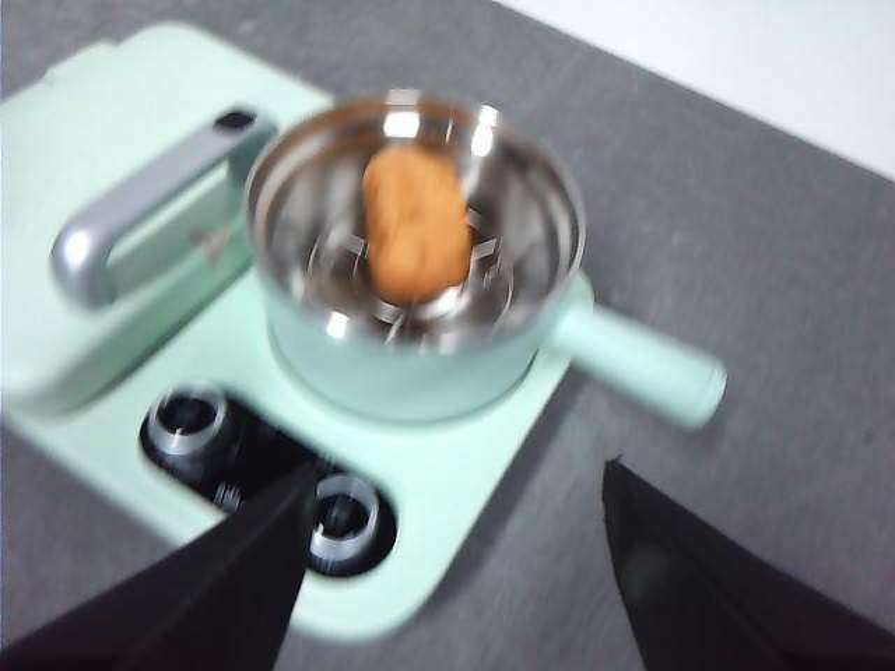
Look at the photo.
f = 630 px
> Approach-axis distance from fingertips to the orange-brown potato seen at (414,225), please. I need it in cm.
It's 18.2 centimetres.
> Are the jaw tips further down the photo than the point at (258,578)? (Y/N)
N.
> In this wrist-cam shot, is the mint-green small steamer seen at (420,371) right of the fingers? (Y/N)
N.
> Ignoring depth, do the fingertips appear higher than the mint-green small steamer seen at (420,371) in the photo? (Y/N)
N.
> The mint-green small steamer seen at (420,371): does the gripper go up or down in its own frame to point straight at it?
Shift down.
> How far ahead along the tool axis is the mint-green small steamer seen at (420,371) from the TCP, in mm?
Around 142 millimetres forward.
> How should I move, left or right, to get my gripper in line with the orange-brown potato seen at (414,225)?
Left for the orange-brown potato seen at (414,225).
